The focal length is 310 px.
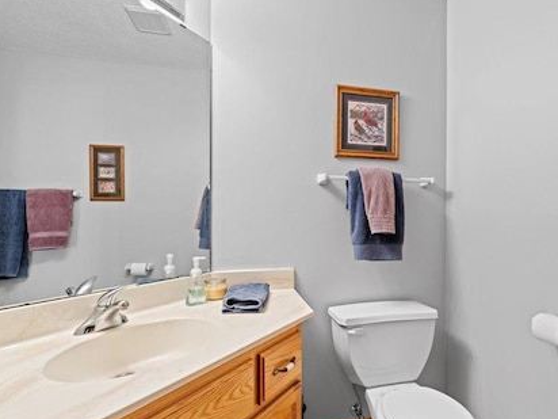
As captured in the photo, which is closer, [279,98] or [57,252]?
[57,252]

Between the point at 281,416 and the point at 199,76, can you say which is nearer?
the point at 281,416

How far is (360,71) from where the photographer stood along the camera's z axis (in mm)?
1600

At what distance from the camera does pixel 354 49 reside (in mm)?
1596

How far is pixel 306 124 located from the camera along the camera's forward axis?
1562mm

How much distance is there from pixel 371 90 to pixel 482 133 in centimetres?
59

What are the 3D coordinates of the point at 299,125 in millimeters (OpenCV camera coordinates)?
(125, -420, 1559)

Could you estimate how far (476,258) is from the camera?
1430 mm

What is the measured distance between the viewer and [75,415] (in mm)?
593

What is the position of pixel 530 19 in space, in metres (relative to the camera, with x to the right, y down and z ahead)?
(1.05, -0.79, 1.16)

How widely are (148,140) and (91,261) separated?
491mm

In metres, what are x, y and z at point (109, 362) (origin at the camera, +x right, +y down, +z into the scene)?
(-0.50, 0.46, 1.01)

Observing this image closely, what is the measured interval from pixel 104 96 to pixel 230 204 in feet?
2.04

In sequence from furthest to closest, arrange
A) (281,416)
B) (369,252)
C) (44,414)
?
(369,252) > (281,416) > (44,414)

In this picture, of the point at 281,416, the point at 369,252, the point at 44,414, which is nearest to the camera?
the point at 44,414

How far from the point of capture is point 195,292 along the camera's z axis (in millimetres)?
1299

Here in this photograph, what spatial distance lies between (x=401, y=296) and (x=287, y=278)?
2.09 feet

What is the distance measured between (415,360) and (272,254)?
2.75ft

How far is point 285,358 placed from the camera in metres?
1.03

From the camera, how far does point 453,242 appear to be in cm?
159

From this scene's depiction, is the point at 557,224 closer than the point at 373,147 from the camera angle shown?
Yes

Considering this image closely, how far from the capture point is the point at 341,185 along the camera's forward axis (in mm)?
1576

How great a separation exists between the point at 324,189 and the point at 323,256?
347 mm
